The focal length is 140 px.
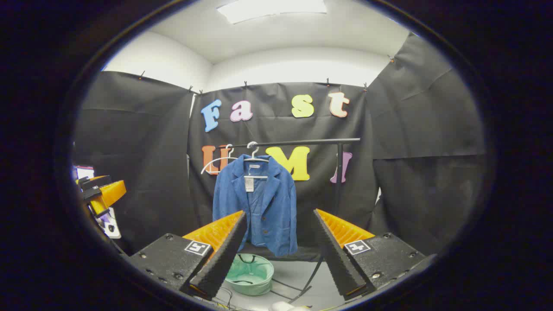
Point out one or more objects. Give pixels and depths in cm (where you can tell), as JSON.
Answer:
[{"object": "mint-green laundry hamper", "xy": [250, 272]}, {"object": "blue jacket", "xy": [268, 203], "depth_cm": 67.5}, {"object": "empty white hanger", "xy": [216, 163]}, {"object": "black rail", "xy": [302, 141]}]

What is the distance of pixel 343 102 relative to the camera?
1.070 m

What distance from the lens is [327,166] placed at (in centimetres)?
108.2

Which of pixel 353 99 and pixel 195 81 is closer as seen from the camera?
pixel 353 99

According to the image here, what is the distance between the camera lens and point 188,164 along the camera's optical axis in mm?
1218

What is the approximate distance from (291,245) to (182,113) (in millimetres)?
1584

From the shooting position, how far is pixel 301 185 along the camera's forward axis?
1104mm

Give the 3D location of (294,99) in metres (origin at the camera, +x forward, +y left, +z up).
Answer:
(1.150, -0.155, 0.602)

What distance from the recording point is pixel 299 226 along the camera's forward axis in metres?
1.109

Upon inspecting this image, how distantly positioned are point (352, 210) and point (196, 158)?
157.6 centimetres

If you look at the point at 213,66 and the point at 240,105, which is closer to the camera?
the point at 240,105

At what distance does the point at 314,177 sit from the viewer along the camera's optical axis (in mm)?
1095

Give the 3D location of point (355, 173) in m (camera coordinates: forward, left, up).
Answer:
(1.027, -0.653, -0.144)

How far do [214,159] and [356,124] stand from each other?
131.7 centimetres

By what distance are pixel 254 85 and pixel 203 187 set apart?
1252mm

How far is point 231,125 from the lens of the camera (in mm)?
1201

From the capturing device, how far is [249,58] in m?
1.589
